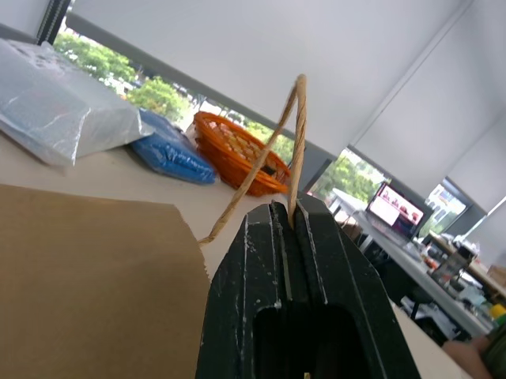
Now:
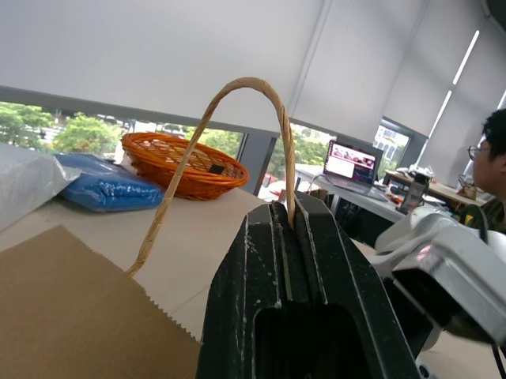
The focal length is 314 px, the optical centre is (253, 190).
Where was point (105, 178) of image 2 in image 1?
[172, 143]
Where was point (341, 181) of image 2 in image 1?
[380, 225]
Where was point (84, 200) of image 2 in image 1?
[148, 156]
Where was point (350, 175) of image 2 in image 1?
[391, 222]
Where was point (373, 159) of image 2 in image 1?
[420, 215]
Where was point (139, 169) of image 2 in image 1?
[200, 145]
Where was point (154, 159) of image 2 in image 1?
[217, 142]
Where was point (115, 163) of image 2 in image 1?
[182, 133]
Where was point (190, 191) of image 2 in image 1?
[239, 182]
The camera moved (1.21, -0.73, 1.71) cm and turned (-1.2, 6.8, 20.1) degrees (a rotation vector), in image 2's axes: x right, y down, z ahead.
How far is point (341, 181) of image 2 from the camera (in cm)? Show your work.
In image 1: (380, 225)
Lens distortion: small
With the camera's turn undone = (380, 225) rotated by (1.2, -6.8, -20.1) degrees = (342, 180)
Disparity in x = 342 - 341 = 1 px, too small to triangulate
Depth ~ 156.9 cm
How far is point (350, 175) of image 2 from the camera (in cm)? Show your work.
In image 1: (391, 222)
Lens distortion: small
With the camera's turn undone = (391, 222) rotated by (1.2, -6.8, -20.1) degrees = (350, 173)
Disparity in y = 173 - 175 = -2 px, too small to triangulate
Depth ~ 166.2 cm
